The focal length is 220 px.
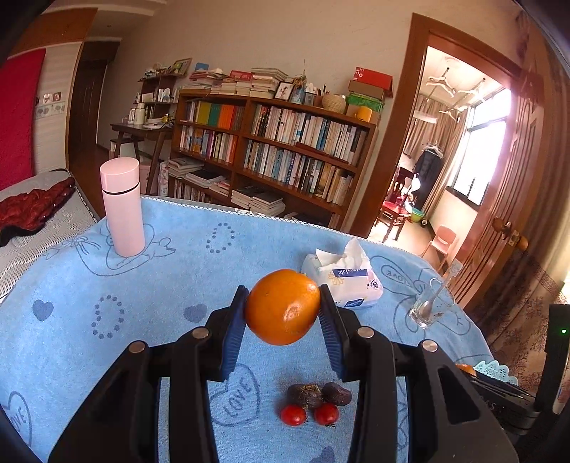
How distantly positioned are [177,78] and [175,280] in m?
2.465

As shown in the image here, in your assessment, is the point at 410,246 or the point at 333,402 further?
the point at 410,246

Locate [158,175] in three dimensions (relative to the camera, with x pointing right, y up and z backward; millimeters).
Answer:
(-1208, 580, -1838)

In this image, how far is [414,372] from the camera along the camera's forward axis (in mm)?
55

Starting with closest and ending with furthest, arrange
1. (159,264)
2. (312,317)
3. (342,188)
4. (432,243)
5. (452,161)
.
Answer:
(312,317) < (159,264) < (342,188) < (432,243) < (452,161)

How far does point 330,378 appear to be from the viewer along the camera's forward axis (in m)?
0.231

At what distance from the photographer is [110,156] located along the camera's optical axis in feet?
7.229

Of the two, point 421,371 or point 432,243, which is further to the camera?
point 432,243

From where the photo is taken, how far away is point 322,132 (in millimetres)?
1162

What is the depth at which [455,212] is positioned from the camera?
2809mm

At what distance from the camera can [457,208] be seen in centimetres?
277.0

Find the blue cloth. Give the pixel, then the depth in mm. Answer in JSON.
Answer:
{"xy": [160, 285], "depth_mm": 280}

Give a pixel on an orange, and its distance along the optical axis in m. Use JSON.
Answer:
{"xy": [282, 306], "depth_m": 0.103}

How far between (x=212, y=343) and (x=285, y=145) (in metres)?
1.314

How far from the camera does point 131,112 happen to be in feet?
5.545

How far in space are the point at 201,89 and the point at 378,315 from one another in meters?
1.804

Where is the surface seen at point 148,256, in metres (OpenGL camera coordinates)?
(-0.229, -0.037, -0.324)

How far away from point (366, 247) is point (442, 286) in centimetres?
19.9

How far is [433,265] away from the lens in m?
2.351
